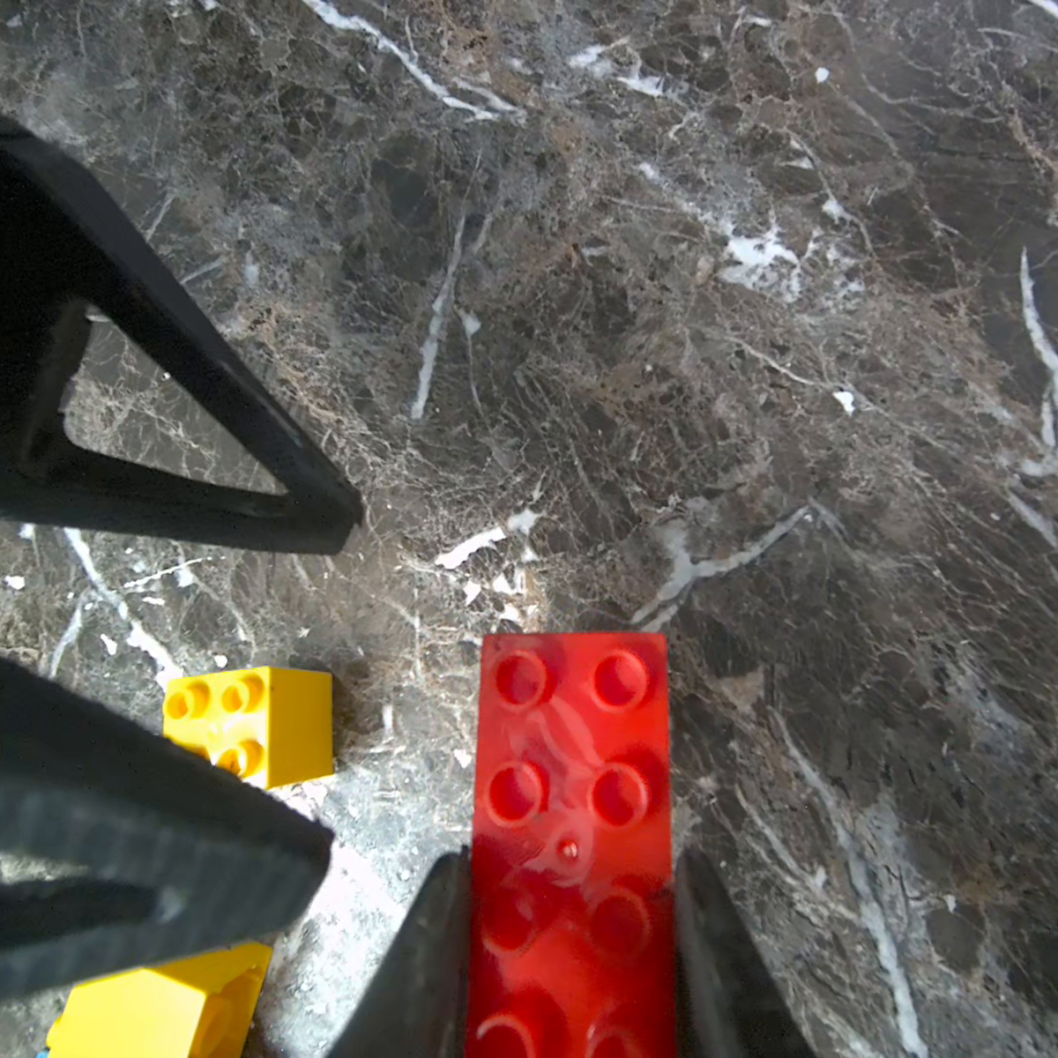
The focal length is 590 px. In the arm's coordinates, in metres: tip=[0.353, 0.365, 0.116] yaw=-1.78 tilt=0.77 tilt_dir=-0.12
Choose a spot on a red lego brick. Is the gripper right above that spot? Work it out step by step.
Red lego brick: at (571, 957)
Where the gripper would land: (564, 882)
Offset right in the picture: about 0.003 m
Offset up in the picture: about -0.008 m
Picture right, in the arm's axes = (cos(yaw), sin(yaw)) = (cos(-1.78), sin(-1.78)) = (-0.208, -0.978)
Picture up, in the arm's axes = (-sin(yaw), cos(yaw)) = (0.978, -0.208)
Move = offset right * picture right + offset up * picture up = 0.003 * (-0.208, -0.978) + (-0.008) * (0.978, -0.208) = (-0.008, -0.001) m
New position = tip + move = (0.353, 0.365) + (-0.008, -0.001) = (0.345, 0.364) m
Length of the move = sqrt((-0.008)^2 + (-0.001)^2) = 0.008 m
Lined up (within 0.02 m)? 0.008 < 0.02, so yes
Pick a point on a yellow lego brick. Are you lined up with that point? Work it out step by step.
Yellow lego brick: at (177, 1008)
Where the gripper would land: (564, 882)
Offset right in the picture: about -0.108 m
Offset up in the picture: about -0.044 m
Picture right, in the arm's axes = (cos(yaw), sin(yaw)) = (cos(-1.78), sin(-1.78)) = (-0.208, -0.978)
Picture up, in the arm's axes = (-sin(yaw), cos(yaw)) = (0.978, -0.208)
Move = offset right * picture right + offset up * picture up = -0.108 * (-0.208, -0.978) + (-0.044) * (0.978, -0.208) = (-0.021, 0.115) m
New position = tip + move = (0.353, 0.365) + (-0.021, 0.115) = (0.332, 0.480) m
Length of the move = sqrt((-0.021)^2 + 0.115^2) = 0.117 m
Lined up (within 0.02 m)? 0.117 >= 0.02, so no
